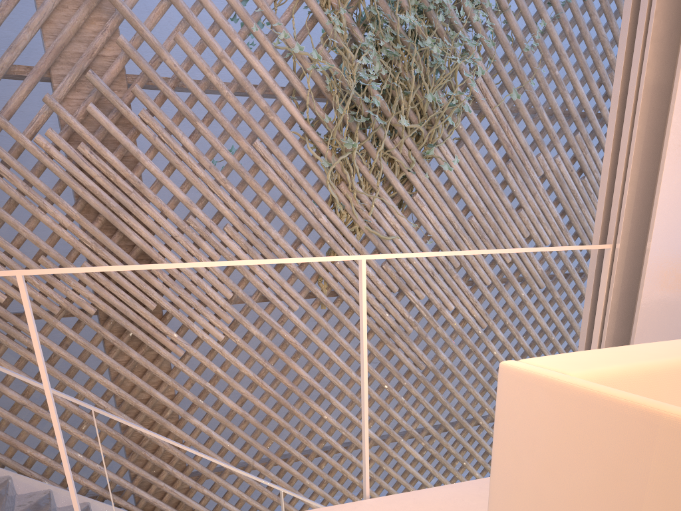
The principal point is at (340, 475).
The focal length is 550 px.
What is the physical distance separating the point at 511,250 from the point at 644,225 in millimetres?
315

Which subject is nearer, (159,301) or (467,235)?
(159,301)

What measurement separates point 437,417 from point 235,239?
137 cm

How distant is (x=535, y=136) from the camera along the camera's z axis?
2.65 m

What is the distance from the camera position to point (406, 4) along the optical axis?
2190 millimetres

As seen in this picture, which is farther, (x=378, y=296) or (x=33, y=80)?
(x=378, y=296)

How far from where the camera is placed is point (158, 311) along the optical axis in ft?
7.43

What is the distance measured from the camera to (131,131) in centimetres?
200

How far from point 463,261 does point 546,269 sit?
0.63 m

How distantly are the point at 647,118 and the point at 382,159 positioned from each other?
152cm

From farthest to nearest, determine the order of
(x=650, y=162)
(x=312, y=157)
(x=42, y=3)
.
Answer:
(x=312, y=157) → (x=42, y=3) → (x=650, y=162)

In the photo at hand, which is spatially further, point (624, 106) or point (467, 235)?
point (467, 235)

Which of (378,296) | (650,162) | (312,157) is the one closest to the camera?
(650,162)

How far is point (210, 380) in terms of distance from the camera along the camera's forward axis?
2.43 metres

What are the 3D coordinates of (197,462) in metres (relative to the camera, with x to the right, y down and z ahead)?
(-0.66, -0.06, 2.52)

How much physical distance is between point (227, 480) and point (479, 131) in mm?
2745

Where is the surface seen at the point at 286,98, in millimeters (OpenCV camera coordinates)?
(-210, -1461, 2119)

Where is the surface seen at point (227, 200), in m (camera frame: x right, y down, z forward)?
(-0.44, -1.08, 2.15)

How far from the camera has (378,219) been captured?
2.45 meters

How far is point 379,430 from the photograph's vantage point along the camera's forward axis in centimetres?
290

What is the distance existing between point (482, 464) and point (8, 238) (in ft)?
10.0

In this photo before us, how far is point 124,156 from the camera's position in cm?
203

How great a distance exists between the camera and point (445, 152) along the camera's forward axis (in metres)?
2.47
